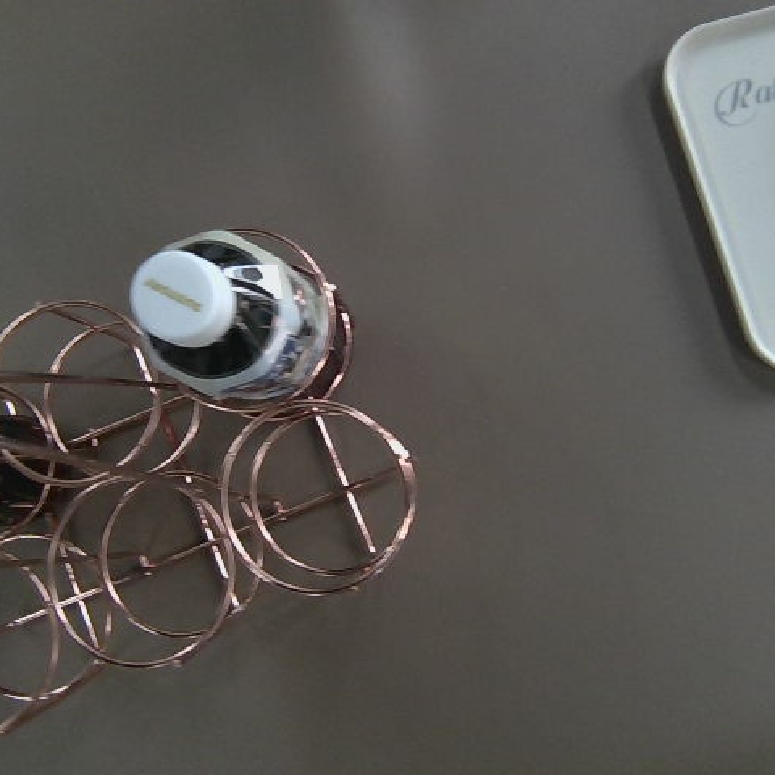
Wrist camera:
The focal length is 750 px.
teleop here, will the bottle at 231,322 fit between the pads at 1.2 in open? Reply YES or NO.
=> NO
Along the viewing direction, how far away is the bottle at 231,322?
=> Maybe 253 mm.
